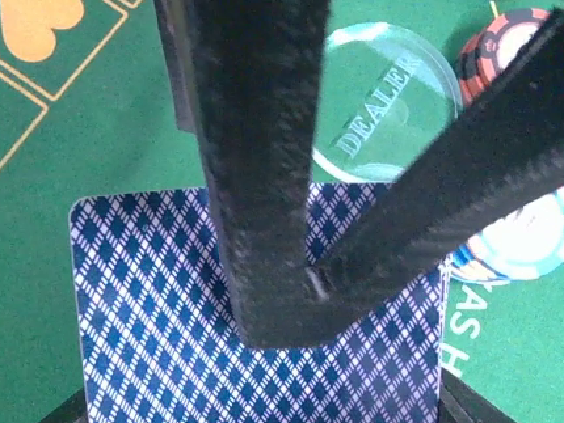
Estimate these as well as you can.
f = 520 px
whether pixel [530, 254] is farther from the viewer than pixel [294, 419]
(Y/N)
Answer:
Y
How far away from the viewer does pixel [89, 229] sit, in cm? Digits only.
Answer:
7.1
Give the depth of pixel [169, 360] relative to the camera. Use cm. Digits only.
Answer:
7.7
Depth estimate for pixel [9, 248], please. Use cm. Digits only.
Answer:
17.0
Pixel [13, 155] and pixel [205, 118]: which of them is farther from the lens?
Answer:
pixel [13, 155]
